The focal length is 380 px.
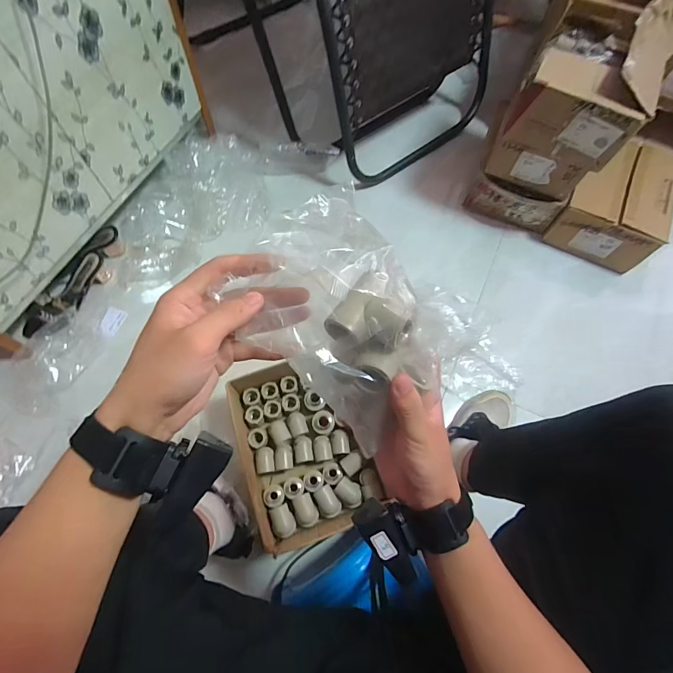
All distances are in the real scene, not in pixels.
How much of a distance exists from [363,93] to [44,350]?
91.1cm

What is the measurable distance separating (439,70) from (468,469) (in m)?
1.075

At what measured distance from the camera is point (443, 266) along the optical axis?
102.1 cm

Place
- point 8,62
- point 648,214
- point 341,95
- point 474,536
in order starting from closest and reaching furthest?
point 474,536, point 8,62, point 341,95, point 648,214

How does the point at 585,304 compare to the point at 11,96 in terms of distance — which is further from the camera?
the point at 585,304

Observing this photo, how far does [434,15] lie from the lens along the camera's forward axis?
926 millimetres

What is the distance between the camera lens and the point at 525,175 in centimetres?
89.1

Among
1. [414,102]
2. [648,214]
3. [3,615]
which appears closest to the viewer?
[3,615]

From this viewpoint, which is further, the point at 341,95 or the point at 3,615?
the point at 341,95

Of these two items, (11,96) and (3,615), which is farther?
(11,96)

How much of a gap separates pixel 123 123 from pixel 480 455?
96.1 centimetres

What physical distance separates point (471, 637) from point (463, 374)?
59.3 cm

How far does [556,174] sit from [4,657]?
3.571ft

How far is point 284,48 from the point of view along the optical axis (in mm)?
1554

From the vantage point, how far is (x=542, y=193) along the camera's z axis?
91.8 cm

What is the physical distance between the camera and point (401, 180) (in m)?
1.102

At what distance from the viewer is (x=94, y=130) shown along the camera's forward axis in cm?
76.0

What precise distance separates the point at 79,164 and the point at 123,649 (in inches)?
32.50

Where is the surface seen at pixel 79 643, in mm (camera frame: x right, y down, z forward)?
(-162, 194, 244)

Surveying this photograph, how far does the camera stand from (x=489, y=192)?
0.961m

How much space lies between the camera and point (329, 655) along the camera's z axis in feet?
1.290

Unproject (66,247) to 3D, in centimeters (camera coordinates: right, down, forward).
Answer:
(-58.0, -19.3, 81.5)

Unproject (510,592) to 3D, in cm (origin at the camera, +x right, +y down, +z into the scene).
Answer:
(13.8, 20.2, 30.9)
